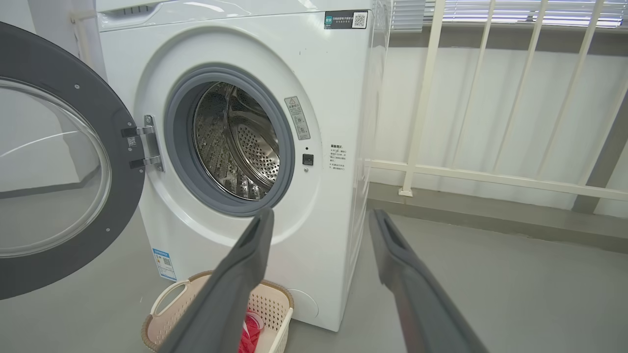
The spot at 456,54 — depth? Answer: 39.0 inches
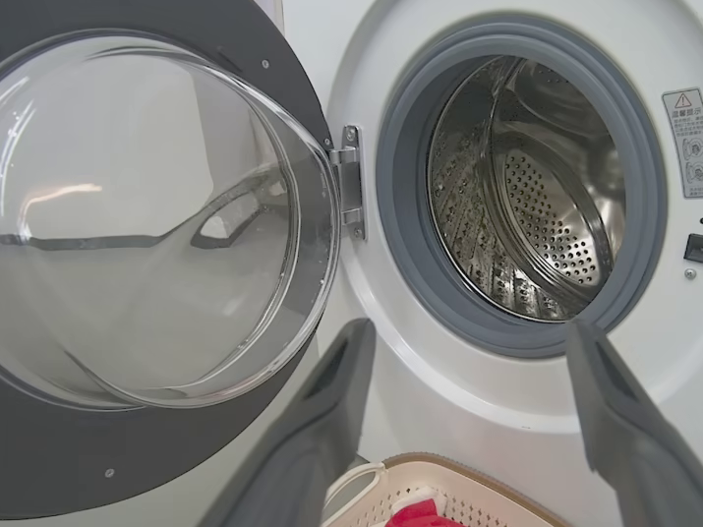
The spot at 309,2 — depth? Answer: 20.6 inches
